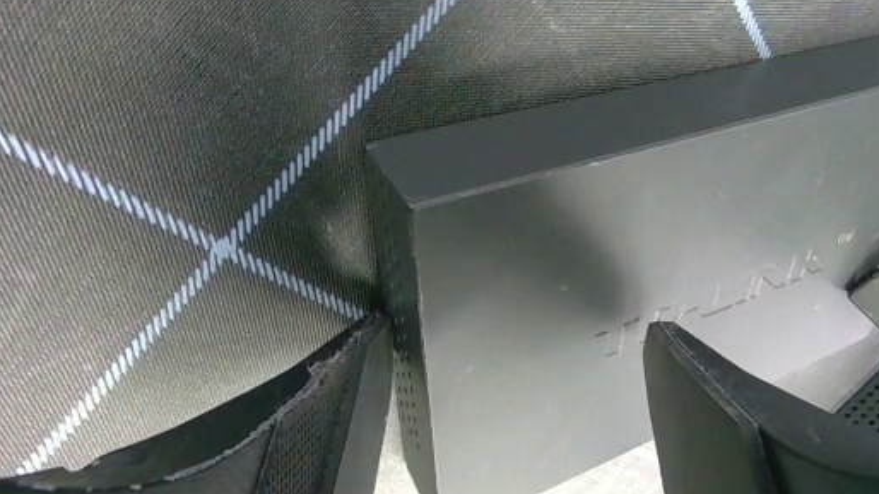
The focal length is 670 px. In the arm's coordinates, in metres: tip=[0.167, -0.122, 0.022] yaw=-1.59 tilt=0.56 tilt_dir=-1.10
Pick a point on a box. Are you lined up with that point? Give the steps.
Box: at (667, 183)
Spot straight below the gripper: (516, 335)
Offset right in the picture ≈ 0.029 m
Offset up in the picture ≈ 0.036 m
Picture right, in the arm's axes = (cos(yaw), sin(yaw)) = (cos(-1.59), sin(-1.59)) = (-0.019, -1.000)
Picture up, in the arm's axes = (-sin(yaw), cos(yaw)) = (1.000, -0.019)
Move = offset right * picture right + offset up * picture up = 0.029 * (-0.019, -1.000) + 0.036 * (1.000, -0.019) = (0.035, -0.030) m
New position = tip + move = (0.167, -0.122) + (0.035, -0.030) = (0.202, -0.152) m
Distance to move = sqrt(0.035^2 + (-0.030)^2) = 0.046 m
Lined up (within 0.02 m)? 0.046 >= 0.02, so no
